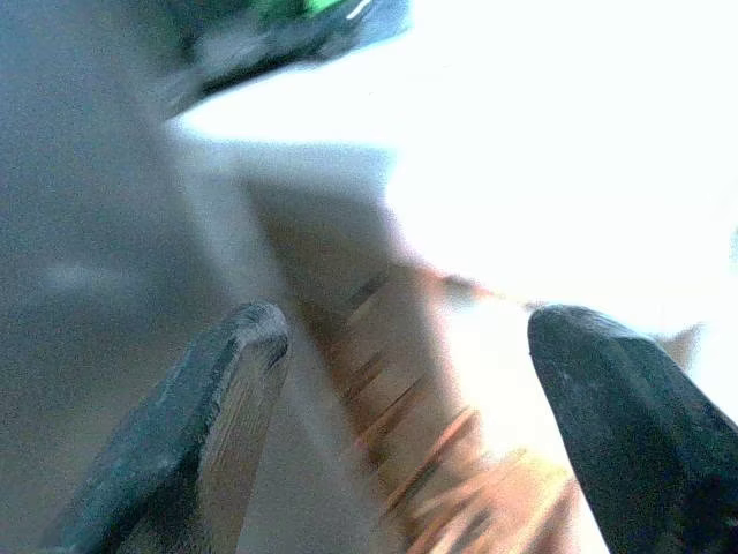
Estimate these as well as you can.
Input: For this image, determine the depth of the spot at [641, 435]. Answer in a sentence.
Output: The image puts the spot at [641, 435] at a depth of 6 cm.
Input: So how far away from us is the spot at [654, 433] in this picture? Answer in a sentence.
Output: The range from the camera to the spot at [654, 433] is 6 cm.
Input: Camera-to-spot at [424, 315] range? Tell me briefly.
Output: The spot at [424, 315] is at a depth of 29 cm.
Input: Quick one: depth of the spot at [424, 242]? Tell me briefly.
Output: The scene depth at the spot at [424, 242] is 24 cm.
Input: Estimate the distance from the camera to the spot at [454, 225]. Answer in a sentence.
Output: From where the picture was taken, the spot at [454, 225] is about 22 cm away.
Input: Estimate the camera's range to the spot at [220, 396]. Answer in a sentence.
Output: In camera coordinates, the spot at [220, 396] has a depth of 7 cm.
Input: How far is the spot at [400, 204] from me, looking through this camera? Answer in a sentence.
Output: Seen from the camera, the spot at [400, 204] lies at a depth of 24 cm.
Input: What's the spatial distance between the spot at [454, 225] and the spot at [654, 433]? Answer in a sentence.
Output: The spot at [454, 225] and the spot at [654, 433] sit about 16 cm from each other.
